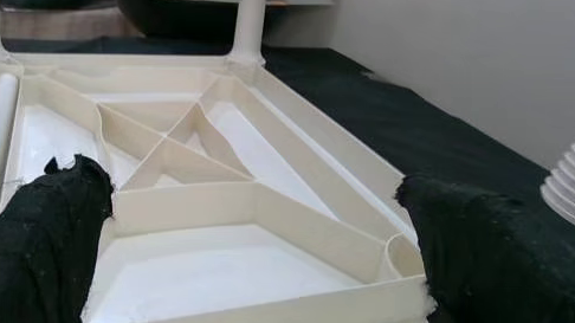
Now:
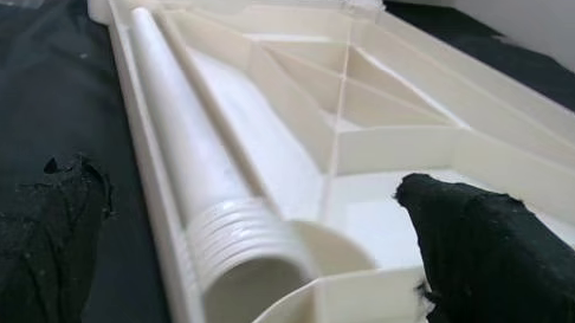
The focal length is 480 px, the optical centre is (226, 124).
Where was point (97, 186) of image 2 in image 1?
on the gripper
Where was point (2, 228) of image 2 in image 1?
on the gripper
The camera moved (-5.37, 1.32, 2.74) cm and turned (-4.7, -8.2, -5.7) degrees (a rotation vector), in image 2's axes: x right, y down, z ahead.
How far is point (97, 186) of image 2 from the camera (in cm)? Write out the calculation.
Match in image 1: it moves with the camera, so can't triangulate
Estimated depth ≈ 9.8 cm
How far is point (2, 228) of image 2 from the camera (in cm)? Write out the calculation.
Match in image 1: it moves with the camera, so can't triangulate
Estimated depth ≈ 7.0 cm
